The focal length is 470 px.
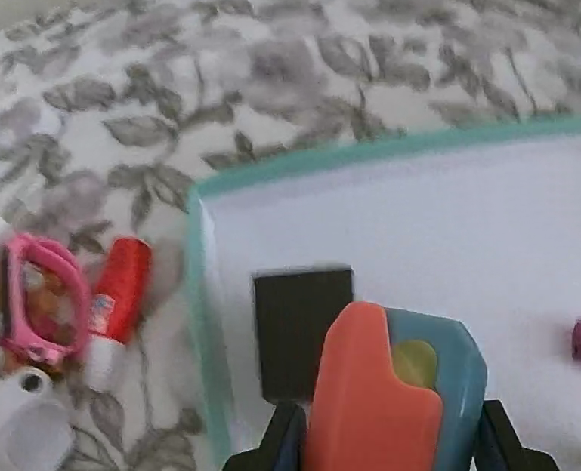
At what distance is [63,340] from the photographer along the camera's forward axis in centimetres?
21.8

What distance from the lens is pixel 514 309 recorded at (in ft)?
0.645

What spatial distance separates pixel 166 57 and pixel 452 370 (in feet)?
1.013

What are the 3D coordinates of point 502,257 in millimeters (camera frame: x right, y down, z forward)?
(103, 9, 211)

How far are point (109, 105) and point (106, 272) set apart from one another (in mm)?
148

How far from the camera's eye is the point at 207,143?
10.80 inches

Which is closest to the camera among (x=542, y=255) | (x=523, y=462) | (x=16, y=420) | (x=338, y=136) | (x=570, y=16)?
(x=523, y=462)

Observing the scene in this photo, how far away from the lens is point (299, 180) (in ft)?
0.761

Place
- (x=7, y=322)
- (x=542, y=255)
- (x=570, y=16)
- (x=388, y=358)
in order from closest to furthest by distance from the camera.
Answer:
1. (x=388, y=358)
2. (x=7, y=322)
3. (x=542, y=255)
4. (x=570, y=16)

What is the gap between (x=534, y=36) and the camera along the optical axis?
30.2cm

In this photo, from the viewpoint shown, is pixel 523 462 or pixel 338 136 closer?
pixel 523 462

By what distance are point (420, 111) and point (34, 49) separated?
1.209 feet

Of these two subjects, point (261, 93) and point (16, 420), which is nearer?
point (16, 420)

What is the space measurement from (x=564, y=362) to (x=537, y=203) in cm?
8.9

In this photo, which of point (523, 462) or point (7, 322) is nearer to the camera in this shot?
point (523, 462)

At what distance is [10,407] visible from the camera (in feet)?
0.541

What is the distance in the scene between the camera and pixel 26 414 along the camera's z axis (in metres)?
0.176

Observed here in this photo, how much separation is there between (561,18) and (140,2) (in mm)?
372

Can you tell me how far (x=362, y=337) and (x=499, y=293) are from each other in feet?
0.421

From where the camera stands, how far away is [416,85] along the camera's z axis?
281mm

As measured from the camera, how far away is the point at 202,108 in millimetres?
291

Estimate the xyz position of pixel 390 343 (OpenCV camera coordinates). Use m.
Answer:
(0.023, 0.025, 0.102)

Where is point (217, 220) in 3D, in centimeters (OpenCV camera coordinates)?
(-3.8, -0.8, 24.1)
